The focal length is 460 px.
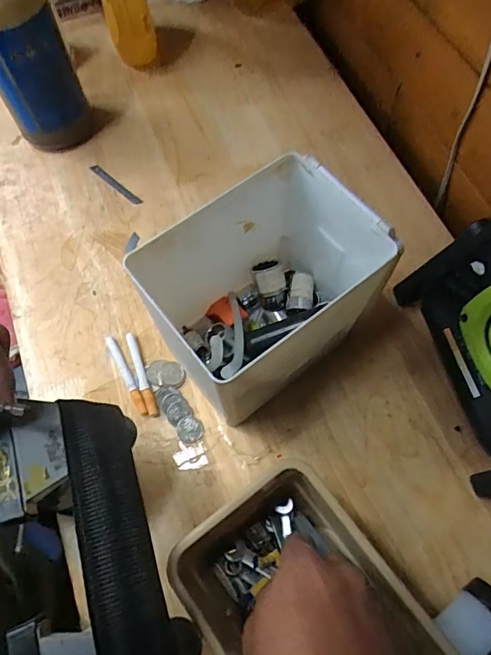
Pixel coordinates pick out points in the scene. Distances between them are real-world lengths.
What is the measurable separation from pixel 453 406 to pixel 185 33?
1.843ft

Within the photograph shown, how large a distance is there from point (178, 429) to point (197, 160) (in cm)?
31.1

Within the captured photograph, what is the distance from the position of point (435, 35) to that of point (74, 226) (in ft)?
1.452

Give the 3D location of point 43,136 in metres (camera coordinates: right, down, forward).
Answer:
(-0.231, -0.218, 0.527)

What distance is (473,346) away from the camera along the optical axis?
1.222 feet

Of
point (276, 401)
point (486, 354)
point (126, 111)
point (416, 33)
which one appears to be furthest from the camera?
point (126, 111)

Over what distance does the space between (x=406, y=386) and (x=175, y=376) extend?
214 millimetres

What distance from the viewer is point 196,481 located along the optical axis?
0.396m

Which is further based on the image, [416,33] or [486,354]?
[416,33]

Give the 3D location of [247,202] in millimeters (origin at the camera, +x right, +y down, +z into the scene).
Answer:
(1, -93, 343)

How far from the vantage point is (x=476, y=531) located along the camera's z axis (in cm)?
37.7

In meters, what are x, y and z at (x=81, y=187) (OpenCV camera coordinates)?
(-0.182, -0.156, 0.513)

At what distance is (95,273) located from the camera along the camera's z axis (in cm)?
47.6

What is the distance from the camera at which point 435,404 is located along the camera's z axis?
1.383ft

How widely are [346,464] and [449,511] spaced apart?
90mm

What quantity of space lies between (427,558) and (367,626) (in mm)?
173

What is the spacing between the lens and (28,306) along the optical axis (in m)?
0.461

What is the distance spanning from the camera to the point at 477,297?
36.5 centimetres

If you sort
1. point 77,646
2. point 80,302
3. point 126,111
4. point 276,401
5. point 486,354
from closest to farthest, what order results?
point 77,646 < point 486,354 < point 276,401 < point 80,302 < point 126,111

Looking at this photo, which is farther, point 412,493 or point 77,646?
point 412,493

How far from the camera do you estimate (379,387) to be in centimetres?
42.4

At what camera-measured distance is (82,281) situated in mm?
474

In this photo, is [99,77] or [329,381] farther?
[99,77]
